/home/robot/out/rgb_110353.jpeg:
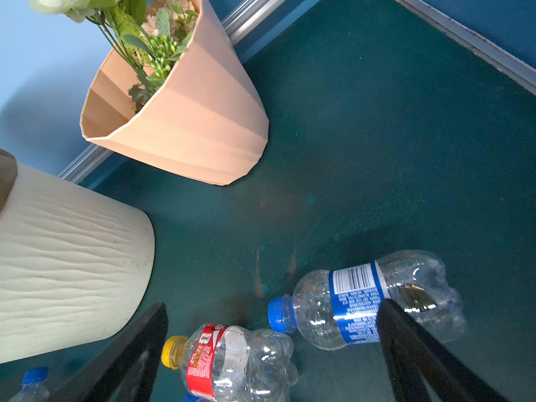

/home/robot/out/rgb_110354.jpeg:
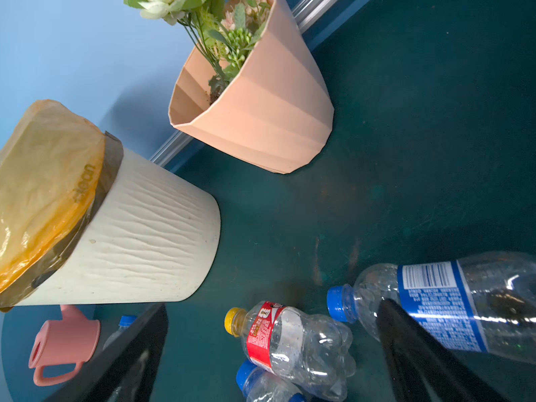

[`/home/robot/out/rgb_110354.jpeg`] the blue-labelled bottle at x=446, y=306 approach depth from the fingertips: 3.9 centimeters.
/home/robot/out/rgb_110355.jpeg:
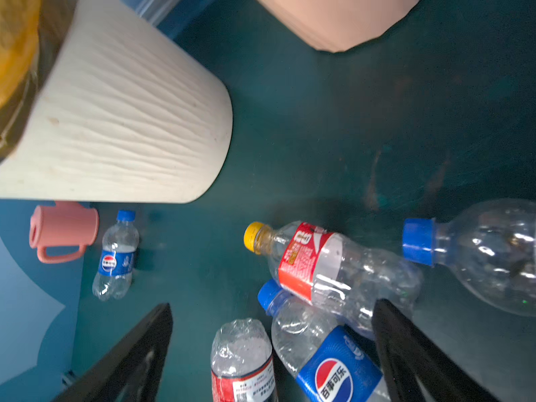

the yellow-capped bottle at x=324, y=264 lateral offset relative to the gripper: 4.8 centimeters right.
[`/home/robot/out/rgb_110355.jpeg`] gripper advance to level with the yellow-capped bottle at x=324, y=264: 6.8 centimeters.
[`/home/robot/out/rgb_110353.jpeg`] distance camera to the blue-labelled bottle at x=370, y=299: 17.3 centimeters.
